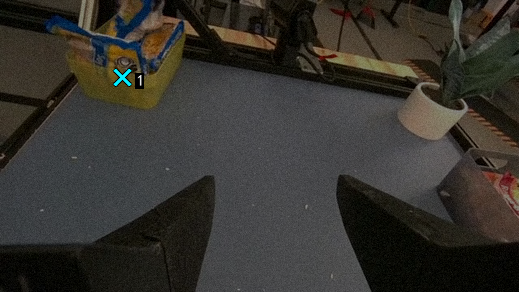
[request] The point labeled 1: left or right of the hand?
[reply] Left.
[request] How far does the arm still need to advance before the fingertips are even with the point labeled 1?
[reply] Approx. 10.5 in.
